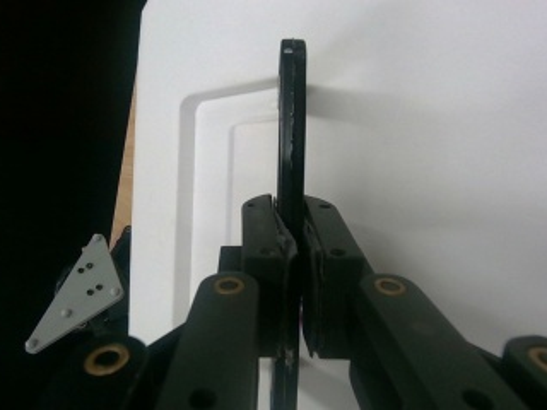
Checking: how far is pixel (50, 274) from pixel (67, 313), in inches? approx. 31.0 inches
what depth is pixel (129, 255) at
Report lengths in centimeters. approx. 33.6 centimeters
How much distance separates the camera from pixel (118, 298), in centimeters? approx. 26.8 centimeters
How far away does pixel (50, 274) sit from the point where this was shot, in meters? approx. 0.913 meters
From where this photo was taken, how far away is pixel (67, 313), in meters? approx. 0.256 meters
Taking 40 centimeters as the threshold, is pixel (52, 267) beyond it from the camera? yep
